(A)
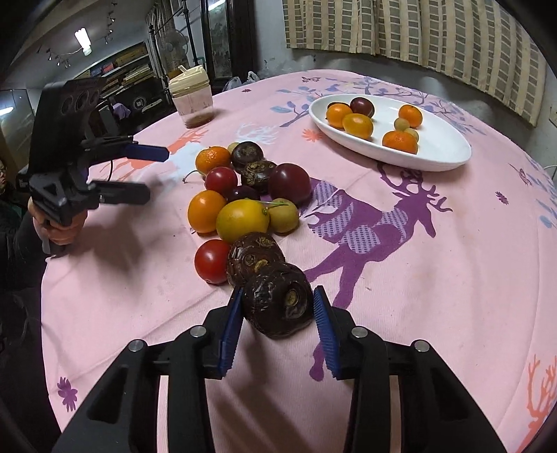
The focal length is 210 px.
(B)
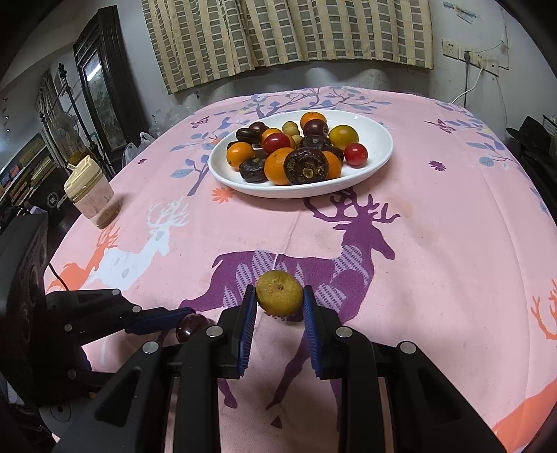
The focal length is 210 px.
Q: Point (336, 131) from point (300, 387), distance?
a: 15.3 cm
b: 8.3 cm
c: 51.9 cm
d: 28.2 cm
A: d: 28.2 cm
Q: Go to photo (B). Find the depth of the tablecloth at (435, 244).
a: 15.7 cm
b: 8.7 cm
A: a: 15.7 cm
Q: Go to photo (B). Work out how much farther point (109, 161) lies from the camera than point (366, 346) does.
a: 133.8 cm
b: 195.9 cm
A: a: 133.8 cm
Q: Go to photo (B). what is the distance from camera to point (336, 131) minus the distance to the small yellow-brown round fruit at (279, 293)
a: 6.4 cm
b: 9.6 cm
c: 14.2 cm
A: c: 14.2 cm
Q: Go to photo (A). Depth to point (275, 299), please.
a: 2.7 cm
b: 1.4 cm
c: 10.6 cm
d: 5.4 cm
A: c: 10.6 cm
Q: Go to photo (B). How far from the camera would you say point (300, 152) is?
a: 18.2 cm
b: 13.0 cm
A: a: 18.2 cm
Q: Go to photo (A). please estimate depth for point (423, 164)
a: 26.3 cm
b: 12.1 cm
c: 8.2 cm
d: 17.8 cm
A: d: 17.8 cm
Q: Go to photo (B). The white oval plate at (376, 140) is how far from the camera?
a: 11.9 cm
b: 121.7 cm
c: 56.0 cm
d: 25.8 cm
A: d: 25.8 cm
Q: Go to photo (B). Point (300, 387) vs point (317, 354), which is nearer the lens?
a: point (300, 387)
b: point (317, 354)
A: b: point (317, 354)
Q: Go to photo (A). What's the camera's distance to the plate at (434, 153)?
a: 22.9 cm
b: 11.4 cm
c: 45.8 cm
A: a: 22.9 cm
